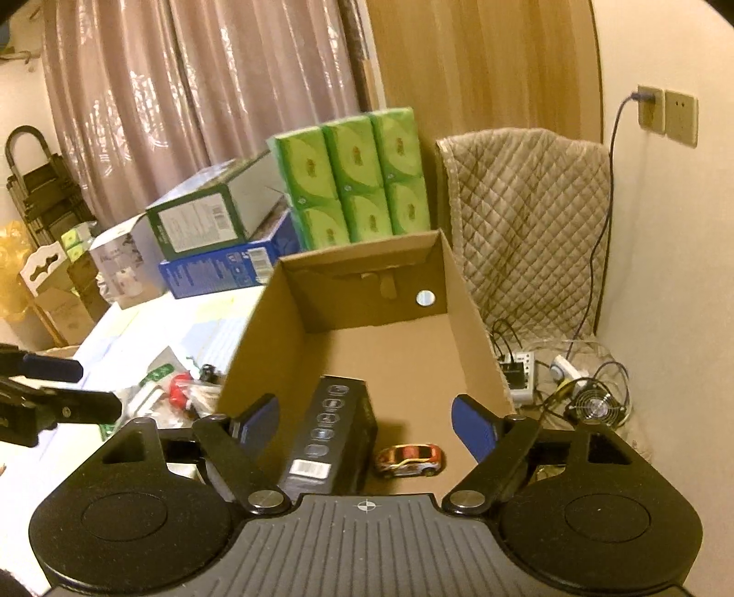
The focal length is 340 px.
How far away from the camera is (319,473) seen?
237 millimetres

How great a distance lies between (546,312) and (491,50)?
0.62m

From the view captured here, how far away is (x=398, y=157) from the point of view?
55.7cm

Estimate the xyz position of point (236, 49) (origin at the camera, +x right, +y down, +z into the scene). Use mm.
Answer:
(-561, -1182, 1083)

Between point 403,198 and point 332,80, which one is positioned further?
point 332,80

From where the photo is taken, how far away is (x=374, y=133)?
523 millimetres

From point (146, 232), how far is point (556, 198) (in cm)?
91.6

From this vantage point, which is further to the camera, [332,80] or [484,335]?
[332,80]

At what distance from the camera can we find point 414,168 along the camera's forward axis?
57.7 centimetres

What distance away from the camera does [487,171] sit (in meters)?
0.62

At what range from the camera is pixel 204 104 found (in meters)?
1.22

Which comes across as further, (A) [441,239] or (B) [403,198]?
(B) [403,198]

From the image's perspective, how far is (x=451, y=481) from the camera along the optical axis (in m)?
0.29

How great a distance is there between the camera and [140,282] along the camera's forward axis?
26.50 inches

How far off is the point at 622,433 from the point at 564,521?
0.75 m

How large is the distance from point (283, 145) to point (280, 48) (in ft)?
3.56

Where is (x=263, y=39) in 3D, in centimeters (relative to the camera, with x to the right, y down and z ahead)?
(-43.8, -120.7, 106.8)

